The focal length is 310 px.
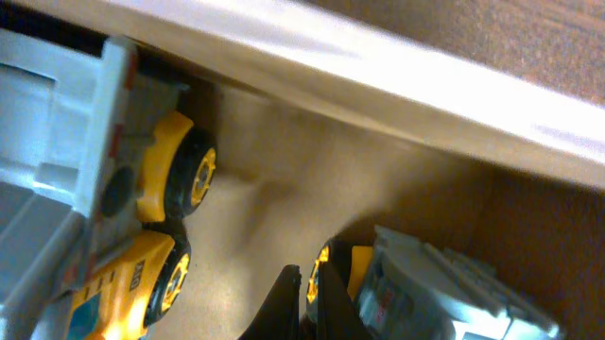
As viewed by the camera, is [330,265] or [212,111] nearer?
[330,265]

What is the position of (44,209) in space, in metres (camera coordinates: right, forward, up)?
(-0.052, 0.062, -0.008)

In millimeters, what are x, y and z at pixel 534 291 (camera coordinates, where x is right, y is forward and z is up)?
(81, 105, -42)

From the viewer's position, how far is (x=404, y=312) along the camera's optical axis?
0.312 ft

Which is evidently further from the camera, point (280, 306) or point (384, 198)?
point (384, 198)

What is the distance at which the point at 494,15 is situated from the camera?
12.5 centimetres

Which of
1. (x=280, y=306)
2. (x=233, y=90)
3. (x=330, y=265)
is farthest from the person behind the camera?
(x=233, y=90)

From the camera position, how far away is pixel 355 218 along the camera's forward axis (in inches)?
5.27

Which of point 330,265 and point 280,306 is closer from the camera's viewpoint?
point 280,306

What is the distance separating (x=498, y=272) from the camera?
0.119m

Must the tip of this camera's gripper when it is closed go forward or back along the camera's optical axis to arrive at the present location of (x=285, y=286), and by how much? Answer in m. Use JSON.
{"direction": "back", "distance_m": 0.018}

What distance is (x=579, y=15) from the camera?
126 millimetres

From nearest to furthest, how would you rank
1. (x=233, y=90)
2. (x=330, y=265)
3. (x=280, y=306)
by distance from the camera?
1. (x=280, y=306)
2. (x=330, y=265)
3. (x=233, y=90)

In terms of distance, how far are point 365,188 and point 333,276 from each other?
5.8 cm

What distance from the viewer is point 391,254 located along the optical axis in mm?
108

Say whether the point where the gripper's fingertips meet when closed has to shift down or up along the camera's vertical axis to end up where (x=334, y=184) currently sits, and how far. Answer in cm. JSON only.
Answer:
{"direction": "up", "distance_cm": 2.8}

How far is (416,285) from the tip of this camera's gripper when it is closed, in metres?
0.036

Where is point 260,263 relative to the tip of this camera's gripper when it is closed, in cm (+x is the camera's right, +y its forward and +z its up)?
(-1.7, 4.1, -0.7)

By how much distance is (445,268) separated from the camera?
0.106 metres

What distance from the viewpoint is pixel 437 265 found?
0.361 ft

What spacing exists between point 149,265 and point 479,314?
0.321 feet

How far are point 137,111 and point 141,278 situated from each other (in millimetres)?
50

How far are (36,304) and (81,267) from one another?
0.034 ft

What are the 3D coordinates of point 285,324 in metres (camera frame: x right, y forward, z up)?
(-0.003, 0.061, -0.031)

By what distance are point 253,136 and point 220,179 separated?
0.023 m

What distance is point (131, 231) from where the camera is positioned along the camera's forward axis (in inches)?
3.50

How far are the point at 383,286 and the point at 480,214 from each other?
6.4cm
